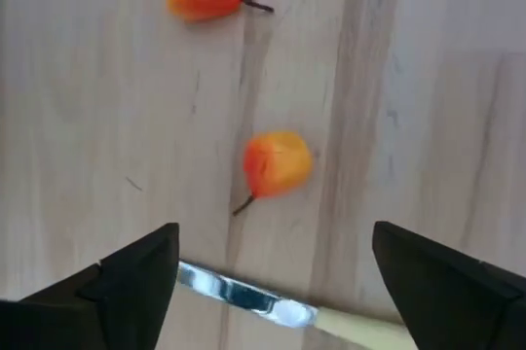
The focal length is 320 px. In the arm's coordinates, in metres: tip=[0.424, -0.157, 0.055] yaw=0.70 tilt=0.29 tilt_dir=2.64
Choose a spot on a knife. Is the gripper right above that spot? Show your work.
Knife: at (244, 292)
Spot straight below the gripper: (277, 208)
Gap right in the image ~ -0.017 m
Gap up in the image ~ -0.043 m
Image right, in the arm's axes = (cos(yaw), sin(yaw)) = (cos(0.70), sin(0.70)) = (0.765, 0.644)
Image up, in the arm's axes = (-sin(yaw), cos(yaw)) = (-0.644, 0.765)
Move = gap right * image right + gap up * image up = -0.017 * (0.765, 0.644) + (-0.043) * (-0.644, 0.765) = (0.015, -0.044) m
Target = tip + move = (0.424, -0.157) + (0.015, -0.044) = (0.439, -0.201) m
Distance to move = sqrt(0.015**2 + (-0.044)**2) = 0.046 m
Lined up (within 0.02 m)? 0.046 >= 0.02, so no
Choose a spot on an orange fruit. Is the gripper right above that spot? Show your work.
Orange fruit: at (275, 163)
Spot straight below the gripper: (277, 208)
Gap right in the image ~ 0.000 m
Gap up in the image ~ 0.023 m
Image right, in the arm's axes = (cos(yaw), sin(yaw)) = (cos(0.70), sin(0.70)) = (0.765, 0.644)
Image up, in the arm's axes = (-sin(yaw), cos(yaw)) = (-0.644, 0.765)
Move = gap right * image right + gap up * image up = 0.000 * (0.765, 0.644) + 0.023 * (-0.644, 0.765) = (-0.015, 0.018) m
Target = tip + move = (0.424, -0.157) + (-0.015, 0.018) = (0.409, -0.139) m
Distance to move = sqrt((-0.015)**2 + 0.018**2) = 0.023 m
Lined up (within 0.02 m)? 0.023 >= 0.02, so no
